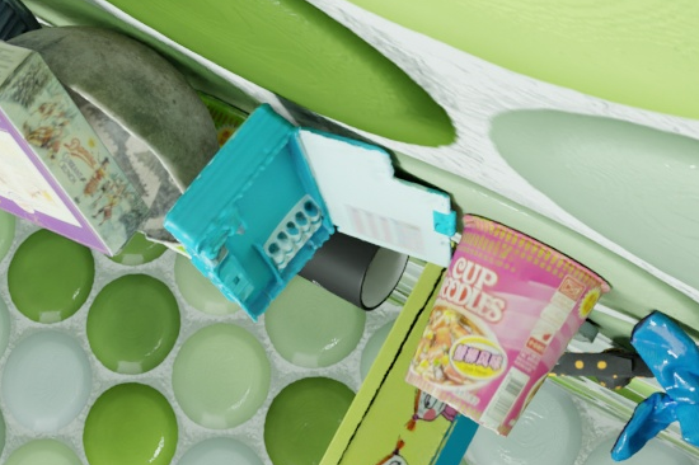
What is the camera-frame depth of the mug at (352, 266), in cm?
102.2
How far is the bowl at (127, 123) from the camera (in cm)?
75.5
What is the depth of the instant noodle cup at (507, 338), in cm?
70.8
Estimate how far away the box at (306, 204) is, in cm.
74.0
